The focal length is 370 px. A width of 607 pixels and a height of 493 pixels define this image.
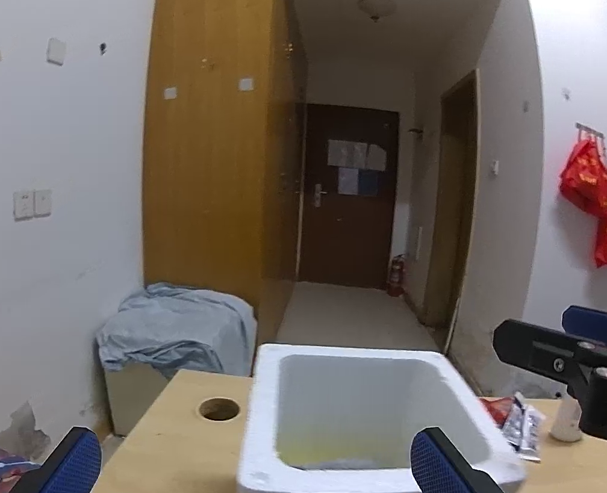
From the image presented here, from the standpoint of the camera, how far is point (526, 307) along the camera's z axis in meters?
1.52

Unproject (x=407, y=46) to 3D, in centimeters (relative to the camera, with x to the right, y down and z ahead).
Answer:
(102.9, -195.2, 310.4)

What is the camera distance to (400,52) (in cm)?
329.6

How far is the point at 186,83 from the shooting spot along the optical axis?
5.188ft

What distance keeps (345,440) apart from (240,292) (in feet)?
4.68

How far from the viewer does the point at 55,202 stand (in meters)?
1.03

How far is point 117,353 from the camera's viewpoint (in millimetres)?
1218

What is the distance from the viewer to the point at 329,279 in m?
4.25

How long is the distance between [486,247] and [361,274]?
2.24 metres

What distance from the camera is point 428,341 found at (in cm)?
279.1

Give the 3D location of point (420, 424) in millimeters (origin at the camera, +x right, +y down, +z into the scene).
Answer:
(111, 155, 298)

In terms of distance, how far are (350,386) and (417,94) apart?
13.705 feet

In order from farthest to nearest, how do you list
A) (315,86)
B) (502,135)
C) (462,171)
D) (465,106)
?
(315,86), (462,171), (465,106), (502,135)

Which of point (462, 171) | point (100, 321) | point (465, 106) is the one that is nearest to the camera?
point (100, 321)

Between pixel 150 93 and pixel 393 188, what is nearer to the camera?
pixel 150 93

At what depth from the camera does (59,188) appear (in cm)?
104.2

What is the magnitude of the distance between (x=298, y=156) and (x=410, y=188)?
136.5 cm

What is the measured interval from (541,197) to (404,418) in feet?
5.18

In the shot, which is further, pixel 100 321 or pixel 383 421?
pixel 100 321

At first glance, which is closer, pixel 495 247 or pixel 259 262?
pixel 259 262

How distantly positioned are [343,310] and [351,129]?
2.03 m

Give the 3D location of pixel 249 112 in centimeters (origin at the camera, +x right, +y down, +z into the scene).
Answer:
(-22.5, -61.0, 158.9)

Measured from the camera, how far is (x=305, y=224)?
13.769 ft
